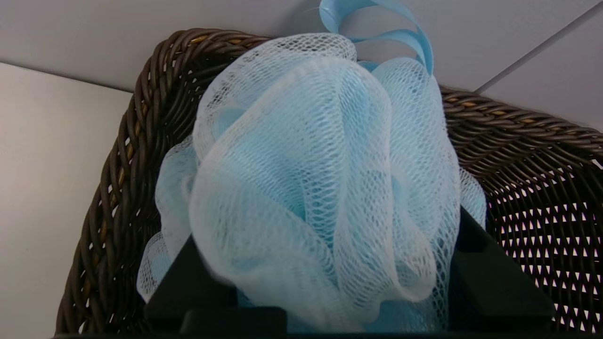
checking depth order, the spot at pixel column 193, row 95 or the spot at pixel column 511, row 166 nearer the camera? Between the spot at pixel column 193, row 95 and the spot at pixel column 511, row 166, the one closer to the camera is the spot at pixel column 193, row 95.
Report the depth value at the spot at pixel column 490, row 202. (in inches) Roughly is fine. The z-distance from the camera to the spot at pixel column 490, row 202 is 10 inches.
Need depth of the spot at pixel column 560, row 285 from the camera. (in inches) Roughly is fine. The distance from the camera to the spot at pixel column 560, row 285 is 8 inches.
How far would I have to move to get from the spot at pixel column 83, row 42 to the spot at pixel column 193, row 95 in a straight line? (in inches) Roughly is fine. The Euclidean distance from the spot at pixel column 83, row 42 to the spot at pixel column 193, row 95 measures 4 inches.
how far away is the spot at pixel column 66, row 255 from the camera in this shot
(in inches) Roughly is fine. From where the picture was taken, the spot at pixel column 66, row 255 is about 8 inches away.
